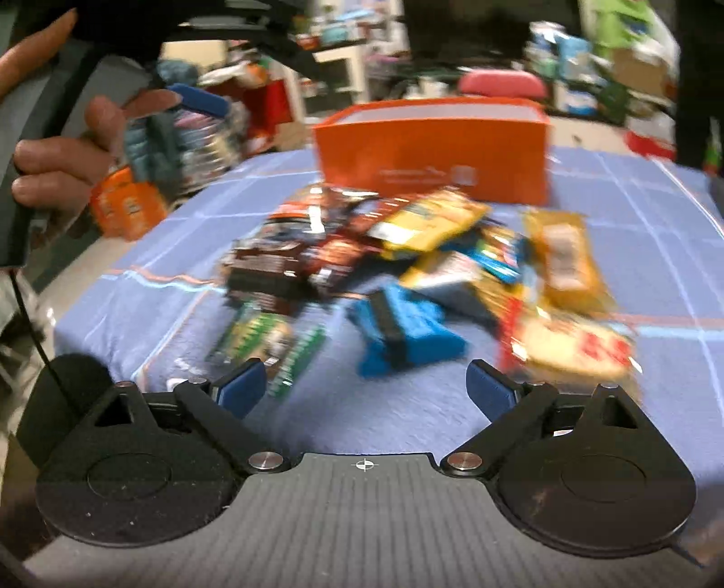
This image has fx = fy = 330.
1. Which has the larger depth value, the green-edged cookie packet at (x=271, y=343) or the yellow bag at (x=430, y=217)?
the yellow bag
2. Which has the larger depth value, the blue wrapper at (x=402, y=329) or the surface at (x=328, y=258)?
the surface at (x=328, y=258)
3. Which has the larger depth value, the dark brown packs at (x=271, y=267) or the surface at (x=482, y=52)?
the surface at (x=482, y=52)
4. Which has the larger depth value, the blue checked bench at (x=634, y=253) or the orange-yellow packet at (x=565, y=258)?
the blue checked bench
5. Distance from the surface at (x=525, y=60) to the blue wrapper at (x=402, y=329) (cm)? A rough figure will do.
~169 centimeters
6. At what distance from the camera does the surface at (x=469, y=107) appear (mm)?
~454 millimeters
